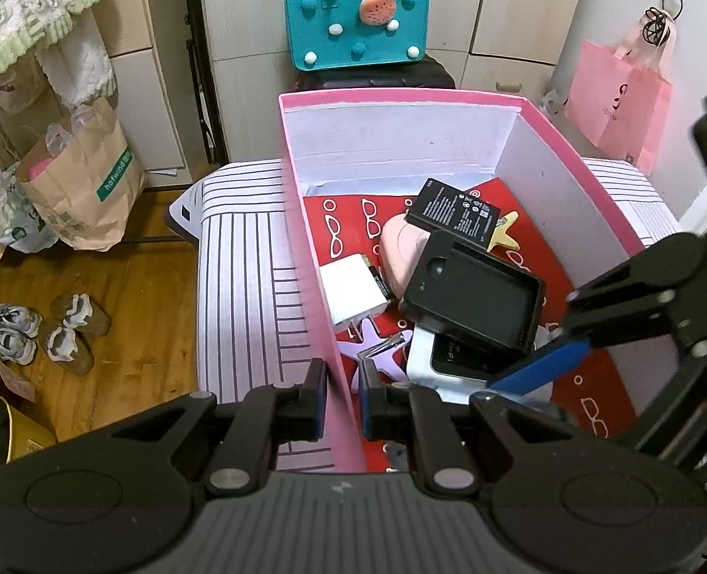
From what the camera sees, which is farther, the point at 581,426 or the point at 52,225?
the point at 52,225

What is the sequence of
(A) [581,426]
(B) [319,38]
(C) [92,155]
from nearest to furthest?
(A) [581,426], (B) [319,38], (C) [92,155]

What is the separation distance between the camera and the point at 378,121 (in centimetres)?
27.1

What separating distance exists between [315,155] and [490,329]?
0.182m

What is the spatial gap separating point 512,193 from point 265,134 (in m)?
0.890

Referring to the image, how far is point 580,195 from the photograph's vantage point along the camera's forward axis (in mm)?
242

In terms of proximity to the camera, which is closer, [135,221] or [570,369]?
[570,369]

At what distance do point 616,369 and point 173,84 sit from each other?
1216 mm

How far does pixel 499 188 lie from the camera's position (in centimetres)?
32.7

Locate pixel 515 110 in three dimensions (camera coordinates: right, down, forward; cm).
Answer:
(14.0, -15.0, 28.1)

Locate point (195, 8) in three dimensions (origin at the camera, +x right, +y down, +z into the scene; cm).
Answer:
(-38.3, -68.8, 69.5)

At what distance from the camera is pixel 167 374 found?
0.897 metres

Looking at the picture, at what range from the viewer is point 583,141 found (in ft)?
3.060

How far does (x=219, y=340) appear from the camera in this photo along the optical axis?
251 mm

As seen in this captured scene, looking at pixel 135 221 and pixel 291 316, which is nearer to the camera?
pixel 291 316

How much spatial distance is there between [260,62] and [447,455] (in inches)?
39.64

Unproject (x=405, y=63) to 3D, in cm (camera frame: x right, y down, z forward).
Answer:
(12.5, -52.0, 77.5)

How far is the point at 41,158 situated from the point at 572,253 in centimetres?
111.5

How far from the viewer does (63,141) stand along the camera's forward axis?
0.701 meters

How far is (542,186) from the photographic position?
0.928ft

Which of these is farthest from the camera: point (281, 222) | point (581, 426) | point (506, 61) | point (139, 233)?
point (139, 233)

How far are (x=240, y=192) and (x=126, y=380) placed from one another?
821mm

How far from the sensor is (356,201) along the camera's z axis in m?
0.307
